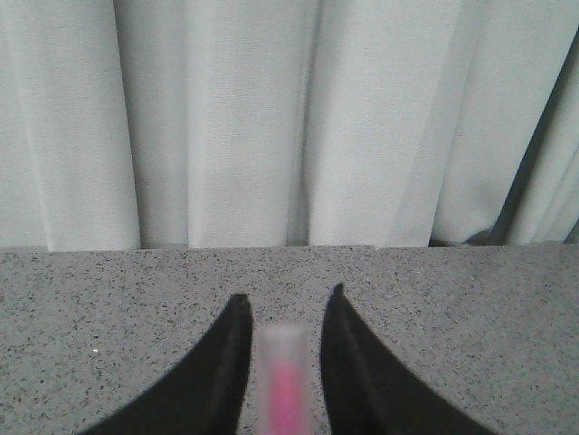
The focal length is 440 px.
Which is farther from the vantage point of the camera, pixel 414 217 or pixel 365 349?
pixel 414 217

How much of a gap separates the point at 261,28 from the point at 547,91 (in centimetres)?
28.2

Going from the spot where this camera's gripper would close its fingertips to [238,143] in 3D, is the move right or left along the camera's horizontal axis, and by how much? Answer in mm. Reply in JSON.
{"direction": "left", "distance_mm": 39}

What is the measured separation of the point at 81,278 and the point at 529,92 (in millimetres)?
418

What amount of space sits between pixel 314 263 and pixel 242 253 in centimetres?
6.4

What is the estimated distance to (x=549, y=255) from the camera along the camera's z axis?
46.7 centimetres

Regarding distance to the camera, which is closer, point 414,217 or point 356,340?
point 356,340

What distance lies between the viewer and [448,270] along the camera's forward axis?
1.379ft

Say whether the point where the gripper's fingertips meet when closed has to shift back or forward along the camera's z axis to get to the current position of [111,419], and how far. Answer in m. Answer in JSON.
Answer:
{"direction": "back", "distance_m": 0.054}

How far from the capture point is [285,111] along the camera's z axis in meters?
0.347

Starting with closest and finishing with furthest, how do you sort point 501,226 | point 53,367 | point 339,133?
point 53,367 → point 339,133 → point 501,226

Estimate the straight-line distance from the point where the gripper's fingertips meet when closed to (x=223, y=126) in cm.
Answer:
23.5

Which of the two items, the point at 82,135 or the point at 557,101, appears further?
the point at 557,101

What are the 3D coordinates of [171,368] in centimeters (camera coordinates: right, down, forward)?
(-2.0, 2.9, 7.7)

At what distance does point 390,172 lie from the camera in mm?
386

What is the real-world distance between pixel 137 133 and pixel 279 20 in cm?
13.7

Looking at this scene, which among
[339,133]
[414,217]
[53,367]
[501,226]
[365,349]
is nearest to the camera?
[365,349]

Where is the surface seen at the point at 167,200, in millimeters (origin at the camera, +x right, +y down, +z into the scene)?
(-104, 1, 381)

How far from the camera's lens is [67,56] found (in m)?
0.276

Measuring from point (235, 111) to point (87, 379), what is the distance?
0.201 meters

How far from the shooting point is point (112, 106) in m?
0.309

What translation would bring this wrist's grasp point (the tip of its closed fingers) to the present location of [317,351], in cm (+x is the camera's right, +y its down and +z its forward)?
(2.0, 7.6, 20.5)

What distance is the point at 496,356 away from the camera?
0.343 metres

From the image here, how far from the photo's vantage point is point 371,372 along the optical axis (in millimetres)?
87

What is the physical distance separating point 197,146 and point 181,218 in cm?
7.9

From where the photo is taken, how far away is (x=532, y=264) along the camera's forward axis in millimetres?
449

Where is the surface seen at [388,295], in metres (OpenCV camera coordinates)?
(0.084, 0.082, 0.380)
